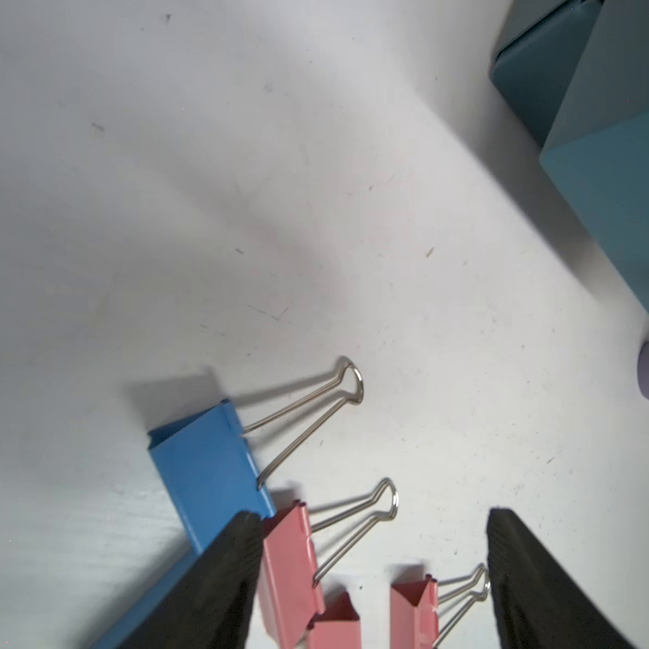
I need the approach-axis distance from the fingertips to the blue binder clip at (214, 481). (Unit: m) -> 0.04m.
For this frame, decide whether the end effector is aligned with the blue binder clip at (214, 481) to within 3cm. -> Nope.
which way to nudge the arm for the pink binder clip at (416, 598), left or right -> Right.
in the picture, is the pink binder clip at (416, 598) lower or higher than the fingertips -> Lower.
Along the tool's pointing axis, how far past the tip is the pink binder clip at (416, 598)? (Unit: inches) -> 2in.
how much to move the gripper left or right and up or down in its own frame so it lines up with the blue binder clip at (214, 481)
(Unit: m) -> Left: 0.06m / down: 0.03m.
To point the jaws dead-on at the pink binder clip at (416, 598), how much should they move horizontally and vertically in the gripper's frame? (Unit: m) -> Right: 0.02m / down: 0.13m.
